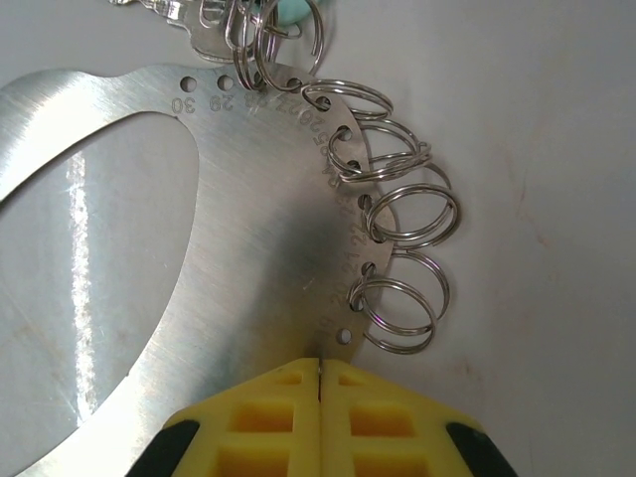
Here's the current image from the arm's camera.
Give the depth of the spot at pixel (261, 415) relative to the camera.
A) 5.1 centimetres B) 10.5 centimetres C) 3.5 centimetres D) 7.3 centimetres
D)
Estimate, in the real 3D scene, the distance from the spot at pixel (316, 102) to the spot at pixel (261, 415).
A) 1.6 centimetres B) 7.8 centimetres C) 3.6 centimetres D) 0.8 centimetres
B)
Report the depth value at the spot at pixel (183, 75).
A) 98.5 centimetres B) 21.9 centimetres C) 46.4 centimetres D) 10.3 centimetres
D)
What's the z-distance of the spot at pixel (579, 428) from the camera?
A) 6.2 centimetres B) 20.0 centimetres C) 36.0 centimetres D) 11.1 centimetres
D)
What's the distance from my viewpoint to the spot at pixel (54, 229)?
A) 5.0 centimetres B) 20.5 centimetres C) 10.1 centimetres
C)
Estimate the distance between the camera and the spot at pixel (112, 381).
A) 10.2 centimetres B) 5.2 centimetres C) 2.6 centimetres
A)
